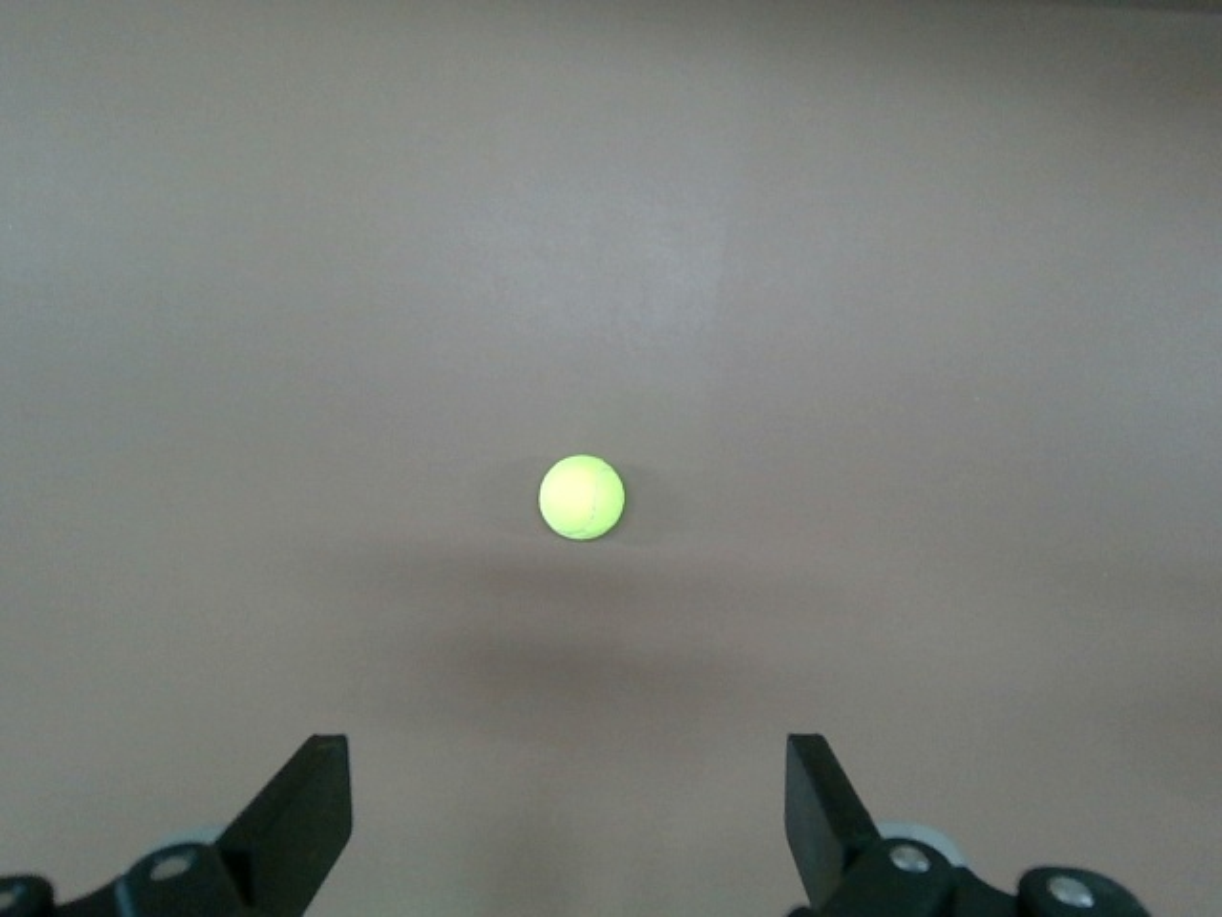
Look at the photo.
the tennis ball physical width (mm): 65
